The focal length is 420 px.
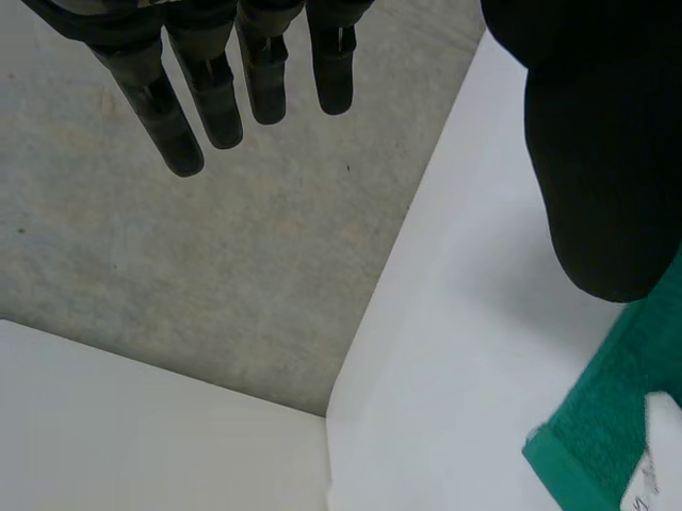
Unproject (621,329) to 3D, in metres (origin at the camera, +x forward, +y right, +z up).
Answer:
(0.172, 0.116, -0.029)

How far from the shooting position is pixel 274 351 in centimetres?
61.5

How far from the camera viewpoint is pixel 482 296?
302 mm

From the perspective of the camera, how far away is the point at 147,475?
1.336ft

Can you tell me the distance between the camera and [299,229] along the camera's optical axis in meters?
0.577

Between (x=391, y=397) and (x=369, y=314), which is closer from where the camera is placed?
(x=391, y=397)

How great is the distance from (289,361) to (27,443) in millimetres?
318

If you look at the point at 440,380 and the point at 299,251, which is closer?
the point at 440,380

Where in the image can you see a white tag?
[656, 448]

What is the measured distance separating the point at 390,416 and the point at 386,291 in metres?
0.193

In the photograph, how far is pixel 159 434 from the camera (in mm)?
464

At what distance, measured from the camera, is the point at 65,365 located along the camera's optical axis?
1.691 ft

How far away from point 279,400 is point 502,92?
507mm

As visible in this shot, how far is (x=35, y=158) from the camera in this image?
524 millimetres

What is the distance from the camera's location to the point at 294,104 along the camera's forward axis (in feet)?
1.772

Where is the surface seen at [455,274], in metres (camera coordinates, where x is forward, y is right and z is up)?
(0.357, 0.097, -0.013)

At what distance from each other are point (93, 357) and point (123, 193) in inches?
8.74
